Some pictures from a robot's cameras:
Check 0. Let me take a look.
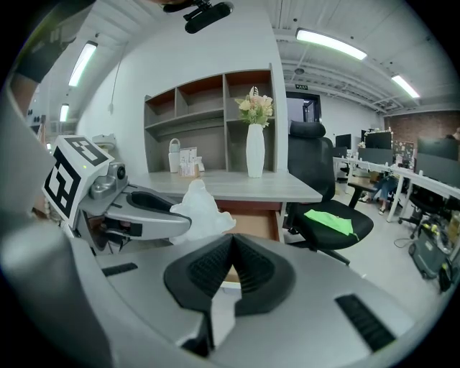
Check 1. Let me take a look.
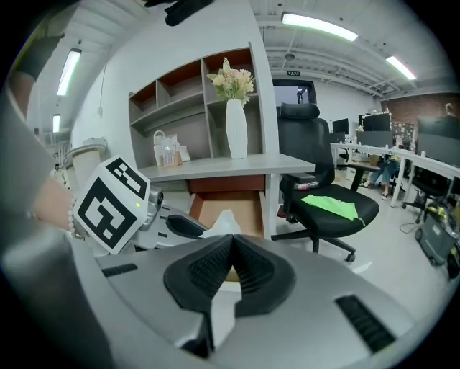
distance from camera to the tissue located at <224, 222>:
17.6 centimeters
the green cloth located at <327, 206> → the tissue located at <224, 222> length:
57.8 centimeters
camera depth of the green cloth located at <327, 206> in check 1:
44.9 centimeters
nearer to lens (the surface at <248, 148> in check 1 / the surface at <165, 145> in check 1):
the surface at <165, 145> in check 1
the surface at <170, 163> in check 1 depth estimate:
44.5 centimeters
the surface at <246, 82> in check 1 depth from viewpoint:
30.5 centimeters
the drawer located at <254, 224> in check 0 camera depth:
34.2 centimeters
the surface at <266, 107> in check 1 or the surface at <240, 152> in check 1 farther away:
the surface at <266, 107> in check 1
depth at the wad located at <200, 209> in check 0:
14.4 centimeters
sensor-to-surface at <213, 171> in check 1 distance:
21.1 centimeters
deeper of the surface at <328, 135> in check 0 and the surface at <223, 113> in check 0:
the surface at <328, 135> in check 0
